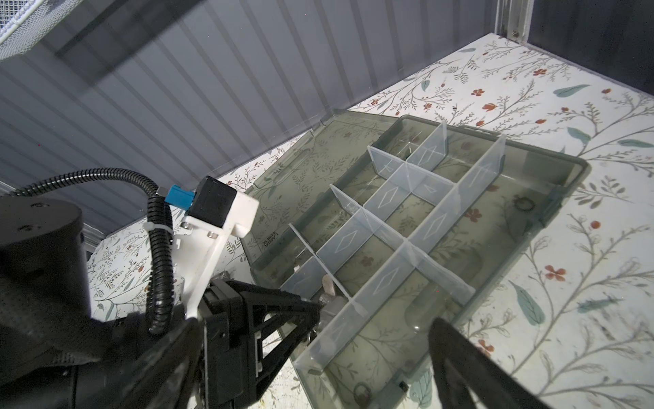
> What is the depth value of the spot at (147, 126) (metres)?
0.525
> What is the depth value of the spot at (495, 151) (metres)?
0.235
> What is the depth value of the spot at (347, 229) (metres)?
0.262
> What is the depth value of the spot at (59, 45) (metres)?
0.409
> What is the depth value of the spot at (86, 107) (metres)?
0.485
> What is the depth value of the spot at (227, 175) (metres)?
0.575
